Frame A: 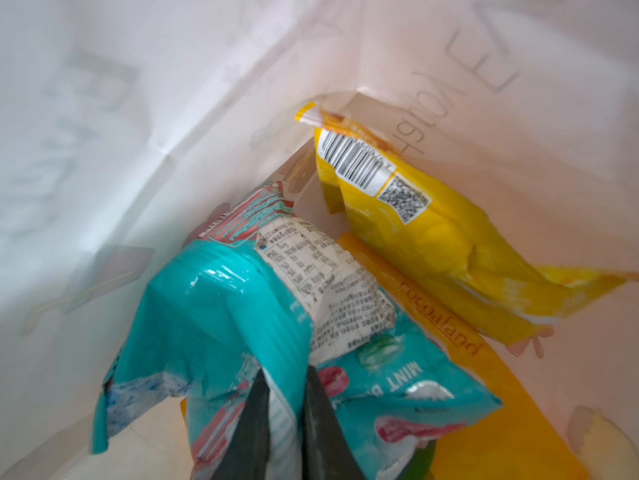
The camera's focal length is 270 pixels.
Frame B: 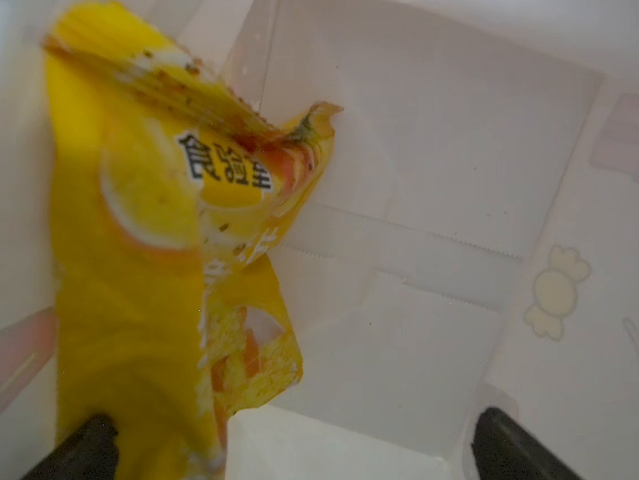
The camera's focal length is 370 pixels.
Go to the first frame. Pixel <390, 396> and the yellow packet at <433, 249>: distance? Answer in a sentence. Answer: Pixel <390, 396> and the yellow packet at <433, 249> sit about 2.0 inches from each other.
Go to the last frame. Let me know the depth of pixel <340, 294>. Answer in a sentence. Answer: From where the picture was taken, pixel <340, 294> is about 7.8 inches away.
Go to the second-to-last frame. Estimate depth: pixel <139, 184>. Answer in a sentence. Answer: The camera depth at pixel <139, 184> is 2.9 inches.
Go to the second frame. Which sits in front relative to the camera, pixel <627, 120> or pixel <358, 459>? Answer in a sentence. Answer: Of pixel <627, 120> and pixel <358, 459>, nearest the camera position is pixel <627, 120>.
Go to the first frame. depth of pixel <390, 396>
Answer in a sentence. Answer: Pixel <390, 396> has a depth from the camera of 3.8 inches.
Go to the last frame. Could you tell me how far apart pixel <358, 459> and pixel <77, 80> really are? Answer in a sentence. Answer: The distance from pixel <358, 459> to pixel <77, 80> is 9.1 inches.
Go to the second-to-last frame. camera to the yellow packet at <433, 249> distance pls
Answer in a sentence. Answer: From the lens, the yellow packet at <433, 249> is about 4.3 inches away.
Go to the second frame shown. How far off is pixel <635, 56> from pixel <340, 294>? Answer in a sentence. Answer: The real-world distance between pixel <340, 294> and pixel <635, 56> is approximately 6.3 inches.
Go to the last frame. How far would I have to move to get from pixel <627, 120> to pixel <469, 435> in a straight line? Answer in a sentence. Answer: From pixel <627, 120> to pixel <469, 435> it is 6.5 inches.
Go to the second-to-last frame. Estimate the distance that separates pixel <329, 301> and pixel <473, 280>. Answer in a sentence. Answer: The distance separating pixel <329, 301> and pixel <473, 280> is roughly 2.2 inches.
